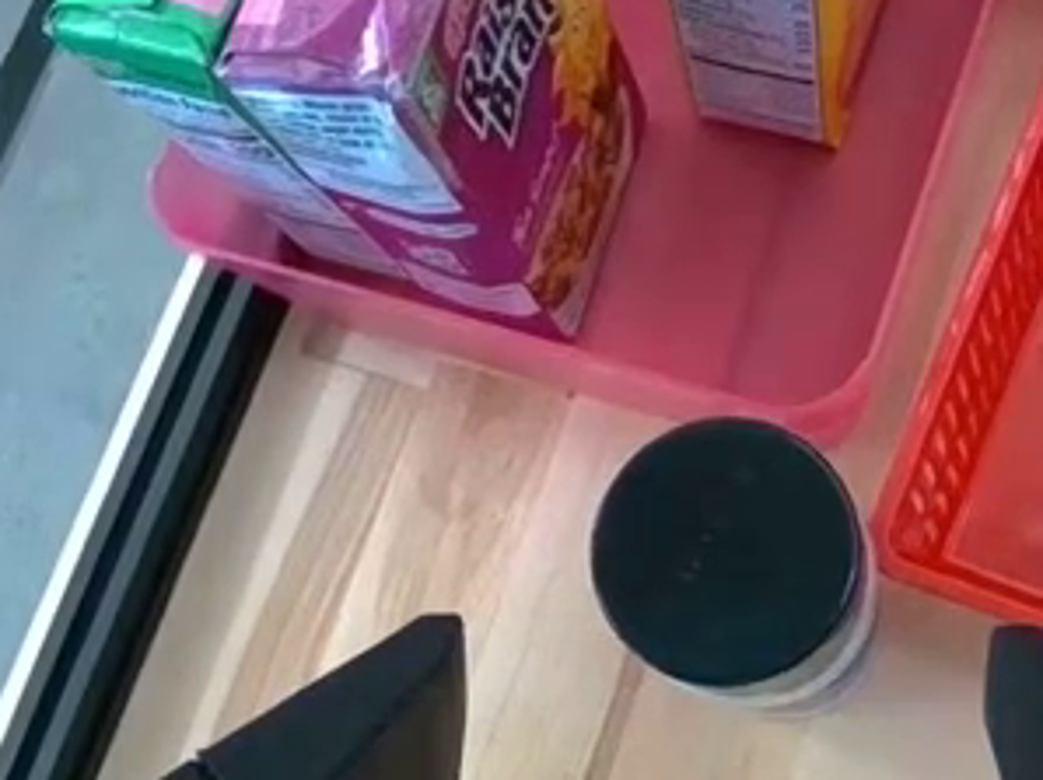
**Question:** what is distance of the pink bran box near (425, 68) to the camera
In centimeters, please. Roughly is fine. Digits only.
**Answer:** 21

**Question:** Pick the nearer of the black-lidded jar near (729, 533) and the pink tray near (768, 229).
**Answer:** black-lidded jar

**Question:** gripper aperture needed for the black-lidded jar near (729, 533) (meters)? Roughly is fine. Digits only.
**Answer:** 0.04

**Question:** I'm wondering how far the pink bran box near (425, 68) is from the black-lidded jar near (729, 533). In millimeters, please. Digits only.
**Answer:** 104

